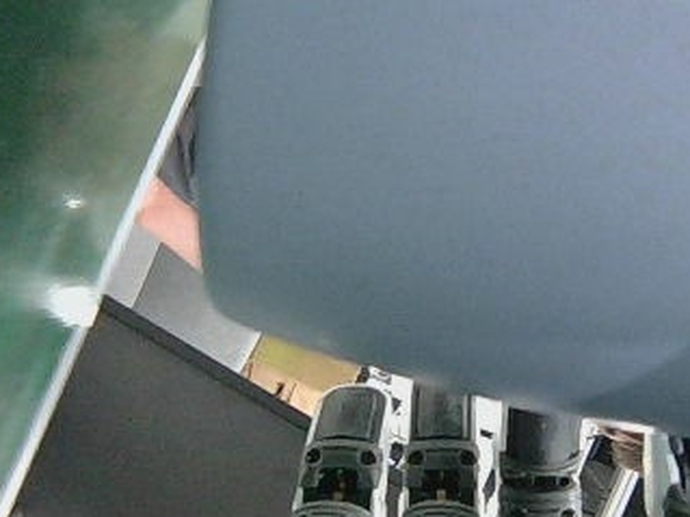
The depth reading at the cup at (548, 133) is 0.134 meters.
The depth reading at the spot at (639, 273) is 0.136 meters.
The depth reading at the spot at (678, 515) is 0.174 meters.
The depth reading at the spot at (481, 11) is 0.136 meters.
